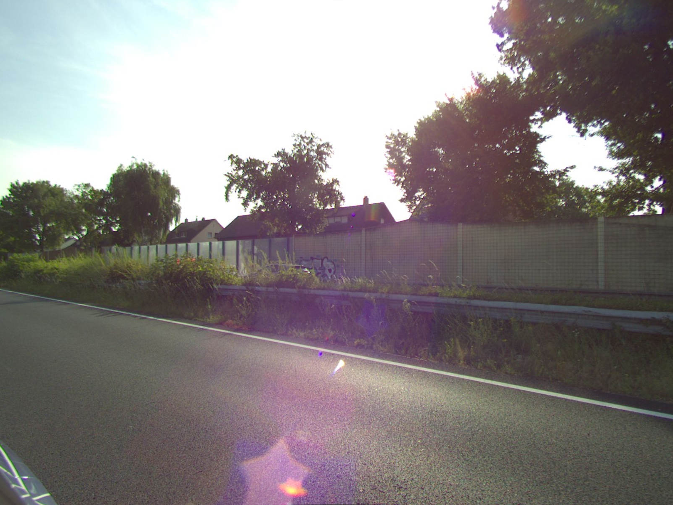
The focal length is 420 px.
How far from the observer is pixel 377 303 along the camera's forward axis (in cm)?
869

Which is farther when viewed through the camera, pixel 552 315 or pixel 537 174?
pixel 537 174

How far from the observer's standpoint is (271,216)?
36618 mm

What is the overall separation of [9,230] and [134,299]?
8376 cm

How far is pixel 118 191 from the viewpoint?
174 ft

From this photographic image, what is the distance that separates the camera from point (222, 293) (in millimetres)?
12401

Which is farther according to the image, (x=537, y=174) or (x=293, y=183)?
(x=293, y=183)

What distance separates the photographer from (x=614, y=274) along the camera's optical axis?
16.4m

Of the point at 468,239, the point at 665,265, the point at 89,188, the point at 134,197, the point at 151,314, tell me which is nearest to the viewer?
the point at 151,314

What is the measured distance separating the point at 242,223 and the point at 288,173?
37991 millimetres

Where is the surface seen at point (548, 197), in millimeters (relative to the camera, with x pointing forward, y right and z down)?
(24722, 12579, -3153)

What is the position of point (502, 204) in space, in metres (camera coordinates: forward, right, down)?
(23.85, 9.47, -2.67)

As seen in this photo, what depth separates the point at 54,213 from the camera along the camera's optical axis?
62.2 m

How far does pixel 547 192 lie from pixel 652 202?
486cm

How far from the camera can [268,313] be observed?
1001cm

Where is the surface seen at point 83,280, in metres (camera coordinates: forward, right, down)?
(18.45, -11.06, 1.18)

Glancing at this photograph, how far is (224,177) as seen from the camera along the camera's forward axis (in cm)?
3529

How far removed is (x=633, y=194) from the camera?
19.2 meters

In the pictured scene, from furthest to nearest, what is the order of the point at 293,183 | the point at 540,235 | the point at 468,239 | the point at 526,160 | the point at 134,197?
the point at 134,197 > the point at 293,183 > the point at 526,160 > the point at 468,239 > the point at 540,235

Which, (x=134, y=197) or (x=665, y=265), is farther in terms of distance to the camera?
(x=134, y=197)

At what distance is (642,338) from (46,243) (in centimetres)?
9512

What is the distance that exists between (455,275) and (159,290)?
534 inches

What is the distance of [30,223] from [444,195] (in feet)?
263
